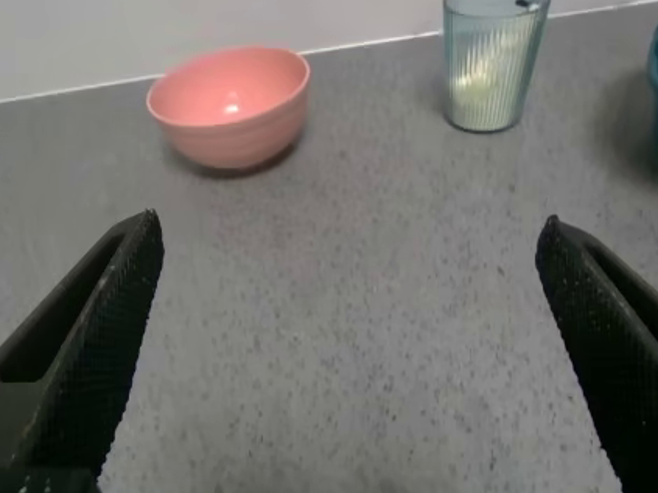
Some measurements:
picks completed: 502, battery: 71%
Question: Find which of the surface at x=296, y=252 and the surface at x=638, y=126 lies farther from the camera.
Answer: surface at x=638, y=126

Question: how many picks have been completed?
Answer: 502 picks have been completed.

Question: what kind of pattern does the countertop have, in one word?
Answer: speckled

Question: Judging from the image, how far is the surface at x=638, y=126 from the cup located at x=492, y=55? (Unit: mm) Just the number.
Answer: 150

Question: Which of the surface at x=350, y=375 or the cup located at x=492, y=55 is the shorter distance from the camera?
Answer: surface at x=350, y=375

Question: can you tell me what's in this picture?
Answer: two dark gripper fingers reach over a grey surface with a pink bowl, a clear bluish ribbed glass and part of a teal object at the right edge.

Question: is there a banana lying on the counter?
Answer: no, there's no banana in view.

